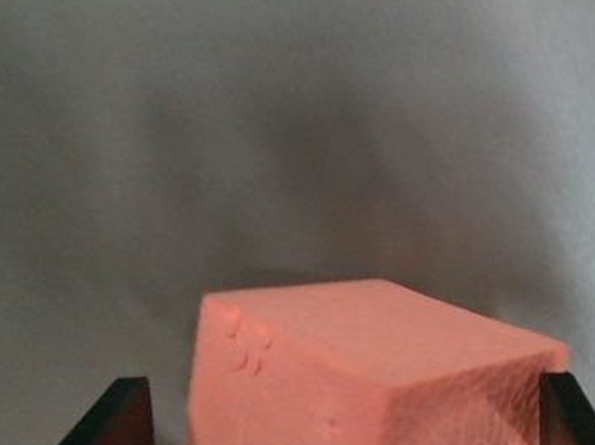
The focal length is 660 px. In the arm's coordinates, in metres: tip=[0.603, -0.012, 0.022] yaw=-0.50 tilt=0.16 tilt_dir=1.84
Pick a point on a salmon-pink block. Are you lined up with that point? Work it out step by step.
Salmon-pink block: pixel (364, 416)
Where the gripper would land: (346, 386)
Error right in the picture ≈ 0.011 m
Error up in the picture ≈ 0.012 m, ignoring height (the point only appears below the landing spot because of the viewpoint)
Picture right, in the arm's axes = (cos(yaw), sin(yaw)) = (cos(-0.50), sin(-0.50)) = (0.878, -0.479)
Picture up, in the arm's axes = (-sin(yaw), cos(yaw)) = (0.479, 0.878)
Move = error right * picture right + error up * picture up = 0.011 * (0.878, -0.479) + 0.012 * (0.479, 0.878) = (0.015, 0.005) m
Goal = tip + move = (0.603, -0.012) + (0.015, 0.005) = (0.618, -0.007) m
Distance to move = sqrt(0.015^2 + 0.005^2) = 0.016 m
Lined up (within 0.02 m)? 0.016 < 0.02, so yes
